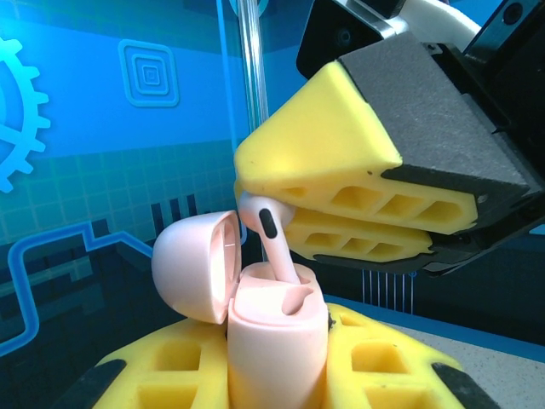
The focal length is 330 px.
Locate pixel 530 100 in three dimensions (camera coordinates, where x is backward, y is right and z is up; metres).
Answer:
(-0.093, 0.073, 0.029)

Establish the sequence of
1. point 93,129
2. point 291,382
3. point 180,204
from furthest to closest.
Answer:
1. point 180,204
2. point 93,129
3. point 291,382

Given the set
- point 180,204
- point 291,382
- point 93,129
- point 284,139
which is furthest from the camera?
point 180,204

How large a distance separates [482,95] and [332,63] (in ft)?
0.168

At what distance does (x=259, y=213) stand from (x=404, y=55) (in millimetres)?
59

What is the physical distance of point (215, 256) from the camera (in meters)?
0.070

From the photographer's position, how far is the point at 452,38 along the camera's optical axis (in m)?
0.131

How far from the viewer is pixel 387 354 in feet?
0.220

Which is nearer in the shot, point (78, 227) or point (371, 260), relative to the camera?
point (371, 260)

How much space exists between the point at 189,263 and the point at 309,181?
3.3 cm

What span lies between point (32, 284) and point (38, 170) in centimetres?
16.7

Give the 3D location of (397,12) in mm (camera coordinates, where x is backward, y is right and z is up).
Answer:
(-138, 52, 80)

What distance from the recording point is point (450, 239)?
105mm

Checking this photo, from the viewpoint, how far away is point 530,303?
583 millimetres

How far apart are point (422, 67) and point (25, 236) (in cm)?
56.0

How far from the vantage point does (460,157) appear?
0.074 m

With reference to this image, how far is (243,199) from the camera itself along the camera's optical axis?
0.087 metres

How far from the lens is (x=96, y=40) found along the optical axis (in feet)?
1.777

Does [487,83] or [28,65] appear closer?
[487,83]

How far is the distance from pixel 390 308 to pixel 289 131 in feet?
2.497

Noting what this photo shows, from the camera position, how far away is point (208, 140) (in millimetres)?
738

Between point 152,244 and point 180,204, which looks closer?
point 152,244

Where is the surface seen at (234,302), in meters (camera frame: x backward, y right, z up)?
(-0.066, -0.008, -0.020)
